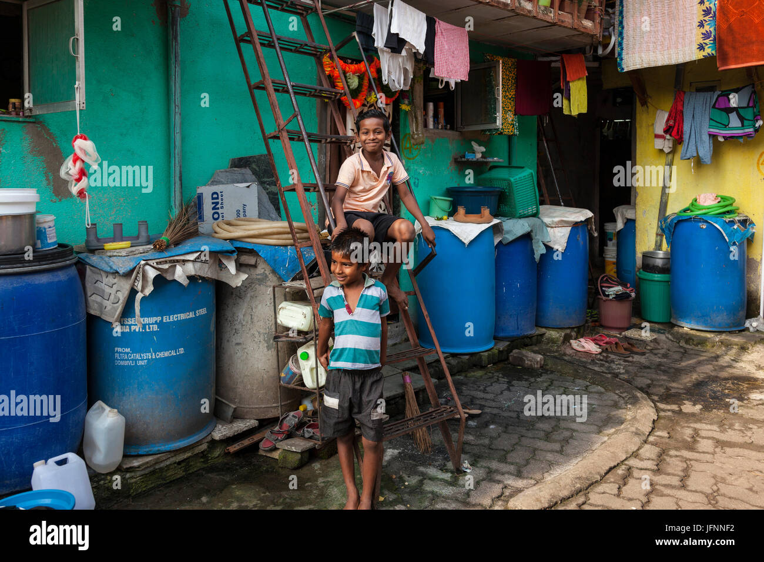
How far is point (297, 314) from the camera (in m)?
4.594
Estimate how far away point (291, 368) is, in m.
4.645
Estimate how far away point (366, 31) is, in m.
5.914
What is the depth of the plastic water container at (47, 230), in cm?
397.5
